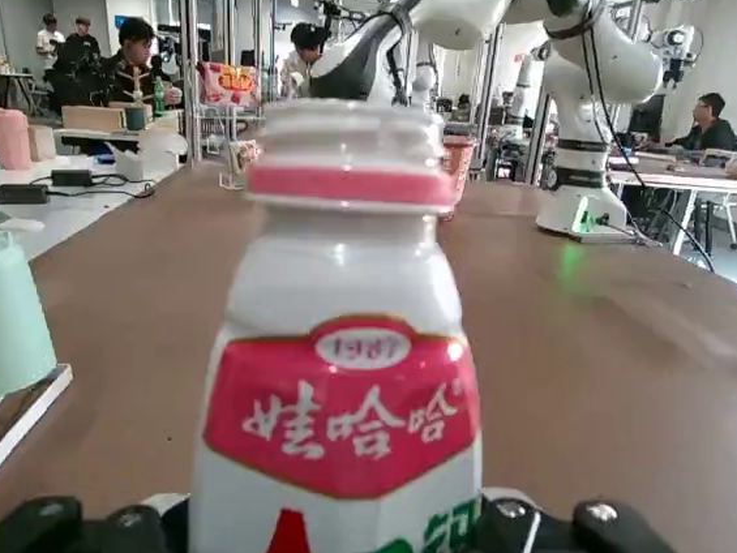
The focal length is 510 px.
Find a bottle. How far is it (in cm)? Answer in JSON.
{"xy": [335, 416], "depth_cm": 7.6}
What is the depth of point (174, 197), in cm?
117.2
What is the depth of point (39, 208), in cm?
103.0
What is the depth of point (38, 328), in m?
0.32
